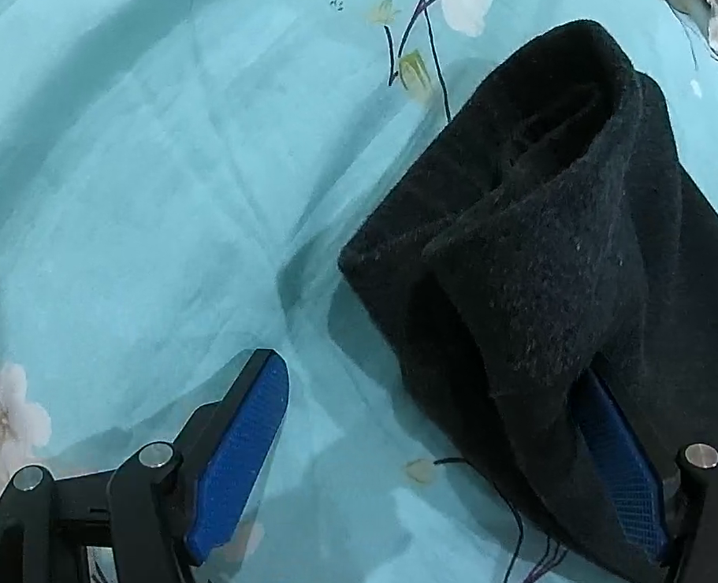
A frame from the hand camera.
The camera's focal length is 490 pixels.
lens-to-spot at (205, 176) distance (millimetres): 120
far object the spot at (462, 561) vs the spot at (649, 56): spot at (649, 56)
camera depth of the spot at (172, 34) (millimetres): 122
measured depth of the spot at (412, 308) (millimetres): 120
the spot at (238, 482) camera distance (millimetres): 90
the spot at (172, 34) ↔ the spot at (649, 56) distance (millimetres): 248
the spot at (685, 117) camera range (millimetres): 220
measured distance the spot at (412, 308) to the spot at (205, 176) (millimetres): 63
